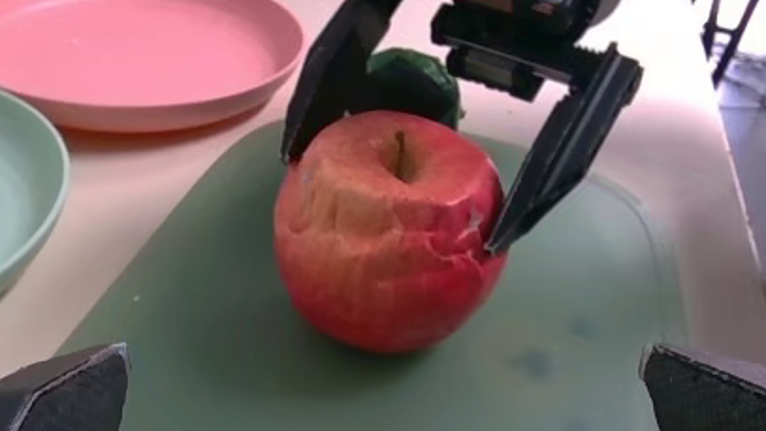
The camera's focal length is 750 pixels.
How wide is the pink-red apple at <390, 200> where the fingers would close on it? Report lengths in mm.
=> ~66 mm
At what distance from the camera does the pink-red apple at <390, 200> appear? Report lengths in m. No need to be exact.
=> ~0.22 m
